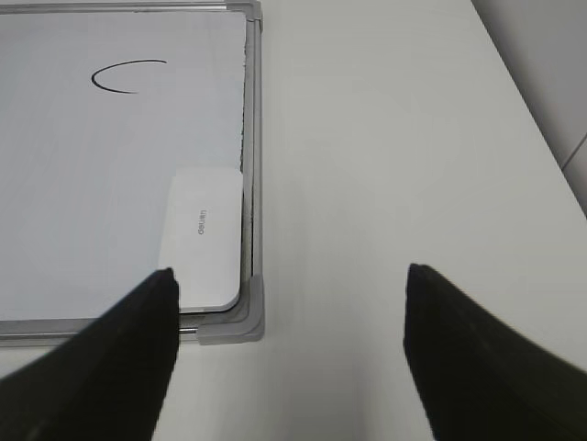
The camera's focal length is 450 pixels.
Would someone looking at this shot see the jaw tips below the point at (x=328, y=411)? no
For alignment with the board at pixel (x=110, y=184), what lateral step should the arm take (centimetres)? left by 16.1 centimetres
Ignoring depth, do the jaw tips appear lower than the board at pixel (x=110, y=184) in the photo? yes
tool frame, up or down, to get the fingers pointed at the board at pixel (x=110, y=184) down
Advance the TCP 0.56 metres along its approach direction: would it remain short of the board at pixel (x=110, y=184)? no
